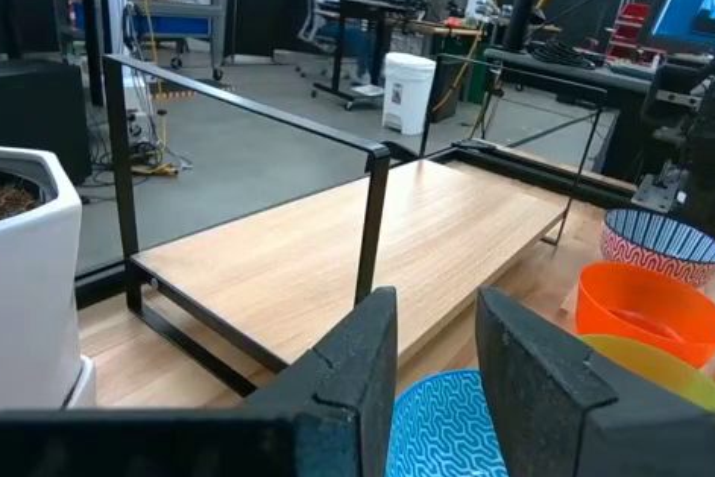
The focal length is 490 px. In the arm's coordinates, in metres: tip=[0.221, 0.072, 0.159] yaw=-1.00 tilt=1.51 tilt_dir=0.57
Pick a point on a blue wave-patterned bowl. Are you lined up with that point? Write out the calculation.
Blue wave-patterned bowl: at (444, 450)
Going straight down, the gripper lands: below the image
Error right in the image ≈ 0.038 m
Error up in the image ≈ 0.086 m
Image right, in the arm's axes = (cos(yaw), sin(yaw)) = (cos(-1.00), sin(-1.00)) = (0.540, -0.841)
Image up, in the arm's axes = (-sin(yaw), cos(yaw)) = (0.841, 0.540)
Move = error right * image right + error up * image up = 0.038 * (0.540, -0.841) + 0.086 * (0.841, 0.540) = (0.093, 0.014) m
Target = tip + move = (0.221, 0.072) + (0.093, 0.014) = (0.314, 0.086) m
Length of the move = sqrt(0.093^2 + 0.014^2) = 0.094 m
Lined up (within 0.02 m)? 0.094 >= 0.02, so no
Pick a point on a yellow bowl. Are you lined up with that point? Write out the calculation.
Yellow bowl: at (647, 360)
Going straight down, the gripper lands: below the image
Error right in the image ≈ 0.186 m
Error up in the image ≈ 0.177 m
Image right, in the arm's axes = (cos(yaw), sin(yaw)) = (cos(-1.00), sin(-1.00)) = (0.540, -0.841)
Image up, in the arm's axes = (-sin(yaw), cos(yaw)) = (0.841, 0.540)
Move = error right * image right + error up * image up = 0.186 * (0.540, -0.841) + 0.177 * (0.841, 0.540) = (0.249, -0.061) m
Target = tip + move = (0.221, 0.072) + (0.249, -0.061) = (0.470, 0.011) m
Length of the move = sqrt(0.249^2 + (-0.061)^2) = 0.256 m
Lined up (within 0.02 m)? 0.256 >= 0.02, so no
